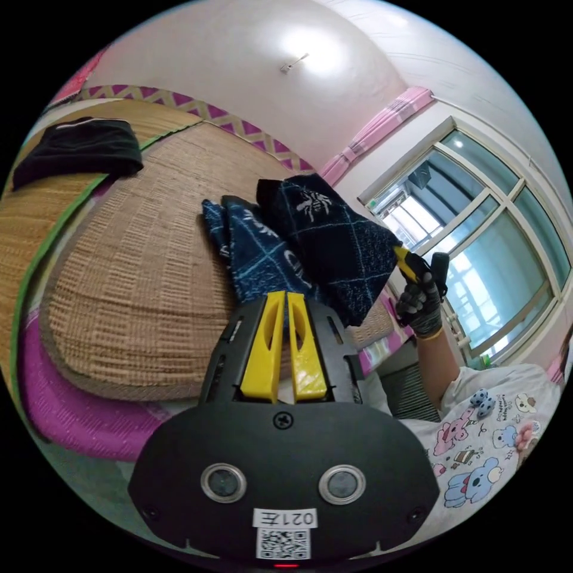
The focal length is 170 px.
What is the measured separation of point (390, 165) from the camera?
42.46 inches

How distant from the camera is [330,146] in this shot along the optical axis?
4.299 feet

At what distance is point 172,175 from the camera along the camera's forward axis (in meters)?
0.236

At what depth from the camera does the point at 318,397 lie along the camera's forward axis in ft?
0.198

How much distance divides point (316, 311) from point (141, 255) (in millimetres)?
188

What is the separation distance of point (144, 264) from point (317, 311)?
0.585ft

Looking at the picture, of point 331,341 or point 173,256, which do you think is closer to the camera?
point 331,341

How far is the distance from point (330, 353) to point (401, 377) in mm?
1165

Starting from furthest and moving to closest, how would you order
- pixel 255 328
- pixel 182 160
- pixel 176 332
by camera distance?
pixel 182 160
pixel 176 332
pixel 255 328

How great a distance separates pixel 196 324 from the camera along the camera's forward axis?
147 millimetres

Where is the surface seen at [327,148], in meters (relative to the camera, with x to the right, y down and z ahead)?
(0.396, -1.469, 1.332)

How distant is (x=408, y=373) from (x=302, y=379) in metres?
1.159

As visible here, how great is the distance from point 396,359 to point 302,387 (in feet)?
3.912

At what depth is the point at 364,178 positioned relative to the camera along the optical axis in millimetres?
1257

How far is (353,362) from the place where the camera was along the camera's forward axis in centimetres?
7.1

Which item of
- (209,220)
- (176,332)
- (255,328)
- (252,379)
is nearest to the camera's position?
(252,379)

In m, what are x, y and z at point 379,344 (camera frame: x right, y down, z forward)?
(0.249, 0.145, 0.411)

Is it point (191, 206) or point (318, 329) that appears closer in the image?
point (318, 329)

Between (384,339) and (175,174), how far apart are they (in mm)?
672

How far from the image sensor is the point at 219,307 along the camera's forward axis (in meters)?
0.173

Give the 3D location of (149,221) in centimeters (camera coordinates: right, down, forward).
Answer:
(-18.4, -9.2, 16.3)

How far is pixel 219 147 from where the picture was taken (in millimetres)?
522

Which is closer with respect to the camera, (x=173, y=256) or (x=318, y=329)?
(x=318, y=329)
